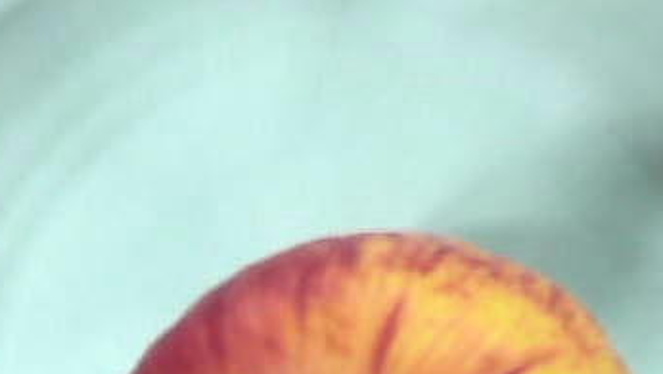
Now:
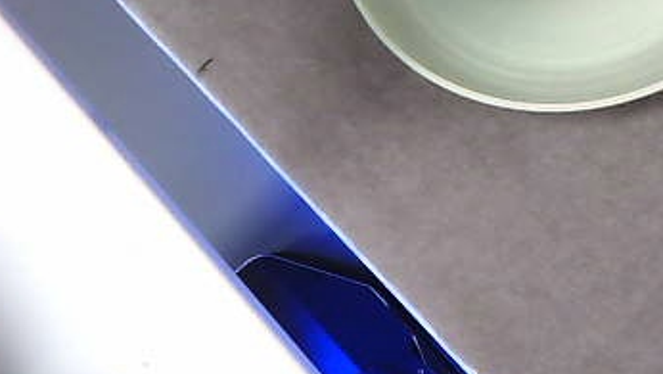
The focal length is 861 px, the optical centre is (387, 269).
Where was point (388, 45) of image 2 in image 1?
out of view
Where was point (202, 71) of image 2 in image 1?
out of view
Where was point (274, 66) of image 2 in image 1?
out of view
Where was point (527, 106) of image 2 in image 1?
out of view
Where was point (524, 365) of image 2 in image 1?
out of view
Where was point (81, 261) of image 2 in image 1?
out of view
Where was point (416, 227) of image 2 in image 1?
out of view
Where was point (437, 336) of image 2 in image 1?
out of view
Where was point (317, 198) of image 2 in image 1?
out of view
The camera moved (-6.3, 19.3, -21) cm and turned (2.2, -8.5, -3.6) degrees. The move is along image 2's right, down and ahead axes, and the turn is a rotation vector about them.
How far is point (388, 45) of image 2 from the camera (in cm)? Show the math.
In image 1: out of view, so can't triangulate
Depth by eye ≈ 37.9 cm
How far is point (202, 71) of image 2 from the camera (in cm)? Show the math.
In image 1: out of view, so can't triangulate
Depth by eye ≈ 41.0 cm
